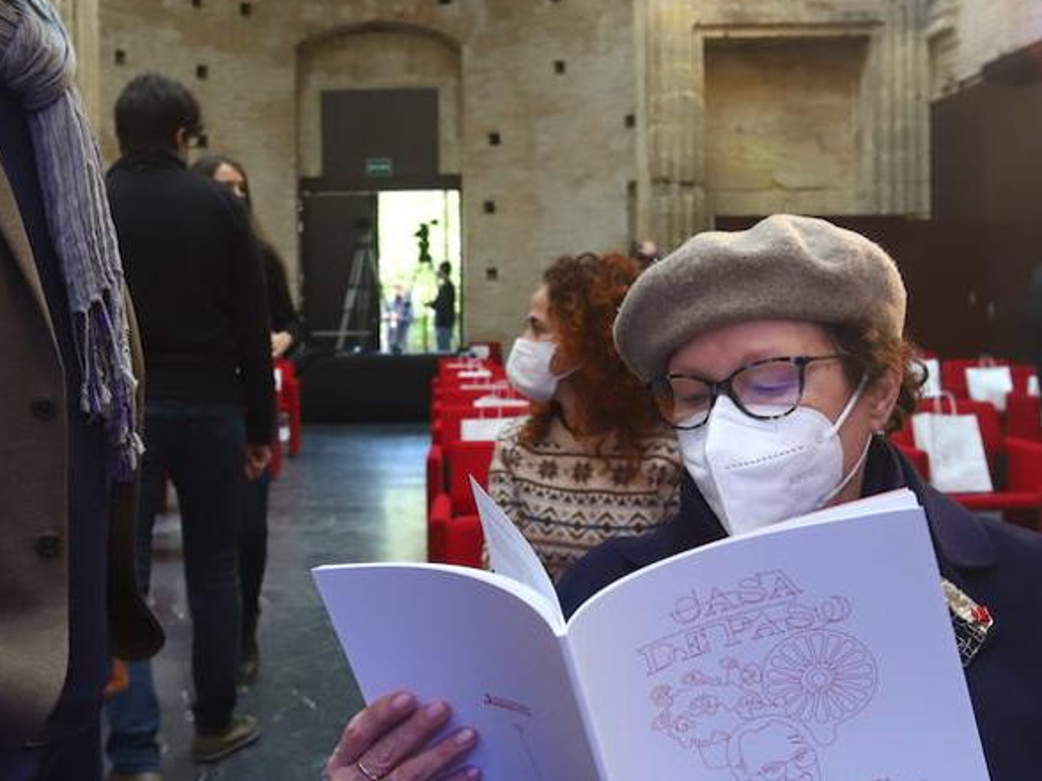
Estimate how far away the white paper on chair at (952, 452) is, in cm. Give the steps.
Edges: (939, 398), (962, 495)
Actual size ~ 33.0 cm
Apparent size = sqrt((962 - 939)**2 + (495 - 398)**2) = 100 px
Focal length ~ 1330 px
Depth = focal length * actual size / apparent size = 1330 * 33.0 / 100 = 438.9 cm
